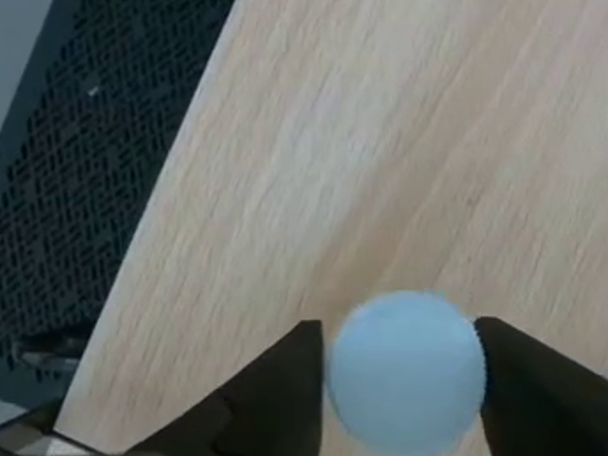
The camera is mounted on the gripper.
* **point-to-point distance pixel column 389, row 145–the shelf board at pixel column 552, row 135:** 4.4cm.
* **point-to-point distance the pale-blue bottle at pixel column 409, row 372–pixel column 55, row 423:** 11.3cm.
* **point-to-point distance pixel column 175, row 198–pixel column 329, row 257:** 4.4cm.
